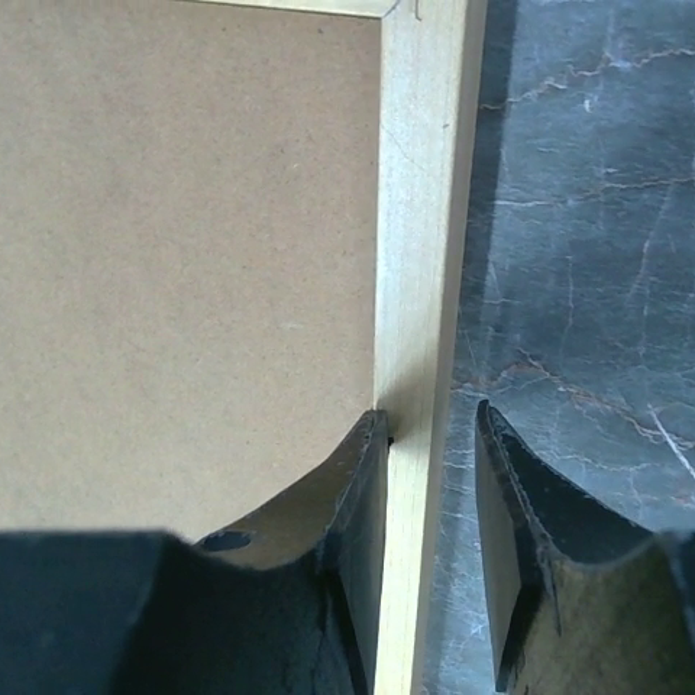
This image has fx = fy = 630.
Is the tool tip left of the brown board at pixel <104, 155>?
no
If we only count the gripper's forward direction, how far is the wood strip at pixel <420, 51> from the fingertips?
about 4.1 centimeters
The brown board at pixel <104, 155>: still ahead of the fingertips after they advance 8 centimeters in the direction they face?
no
